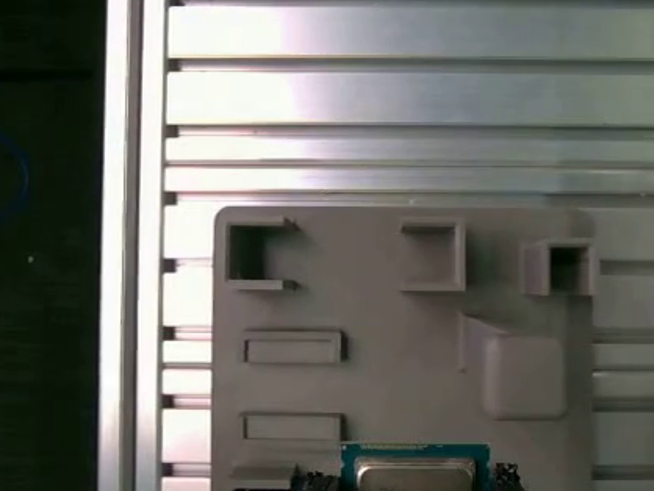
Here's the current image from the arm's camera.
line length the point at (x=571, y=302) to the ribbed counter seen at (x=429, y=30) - 7.1 inches
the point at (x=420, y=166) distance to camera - 14.2 inches
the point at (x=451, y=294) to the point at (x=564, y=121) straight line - 4.8 inches
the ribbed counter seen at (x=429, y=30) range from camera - 14.3 inches
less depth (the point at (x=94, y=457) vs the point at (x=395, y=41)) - the point at (x=395, y=41)
